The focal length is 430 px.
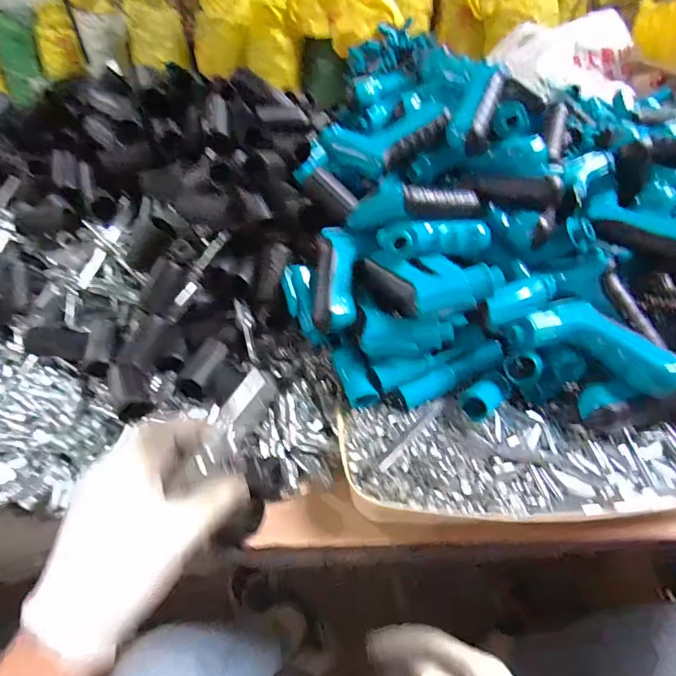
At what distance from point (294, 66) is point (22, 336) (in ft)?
7.778

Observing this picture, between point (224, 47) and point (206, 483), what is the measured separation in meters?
2.810

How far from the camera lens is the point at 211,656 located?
1.489 feet

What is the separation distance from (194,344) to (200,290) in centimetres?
6.4

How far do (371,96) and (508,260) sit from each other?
271 mm

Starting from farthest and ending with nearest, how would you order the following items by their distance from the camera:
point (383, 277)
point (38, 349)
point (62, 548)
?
point (38, 349)
point (383, 277)
point (62, 548)

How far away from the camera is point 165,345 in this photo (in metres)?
0.482

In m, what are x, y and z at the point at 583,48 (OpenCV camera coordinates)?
(0.702, -0.828, 1.221)

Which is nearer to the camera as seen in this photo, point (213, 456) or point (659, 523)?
point (213, 456)

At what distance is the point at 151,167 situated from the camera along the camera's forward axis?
53.8 cm

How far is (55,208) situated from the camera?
1.774 ft

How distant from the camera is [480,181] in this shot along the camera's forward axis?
1.543 ft

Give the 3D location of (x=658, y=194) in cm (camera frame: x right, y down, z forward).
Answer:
(35.3, -15.8, 46.9)

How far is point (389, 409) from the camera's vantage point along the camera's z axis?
43.6cm

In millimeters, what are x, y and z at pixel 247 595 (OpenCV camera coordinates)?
(-150, 430, 711)

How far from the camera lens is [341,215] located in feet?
1.530

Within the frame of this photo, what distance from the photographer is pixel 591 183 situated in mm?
511

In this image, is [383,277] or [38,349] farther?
[38,349]

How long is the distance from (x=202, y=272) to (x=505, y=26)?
2430mm

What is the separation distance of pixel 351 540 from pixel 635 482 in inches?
10.00

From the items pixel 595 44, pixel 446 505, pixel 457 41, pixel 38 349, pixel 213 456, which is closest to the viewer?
pixel 213 456

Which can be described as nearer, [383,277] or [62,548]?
[62,548]

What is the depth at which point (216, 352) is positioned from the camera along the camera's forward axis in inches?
18.00
